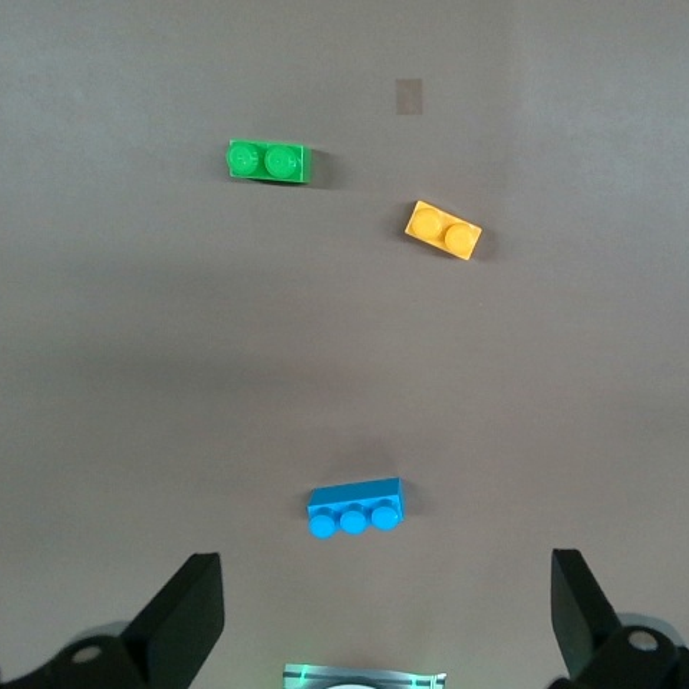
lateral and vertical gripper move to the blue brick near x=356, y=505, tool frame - left: 59 mm, then down: 128 mm
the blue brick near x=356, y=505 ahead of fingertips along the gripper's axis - 384 mm
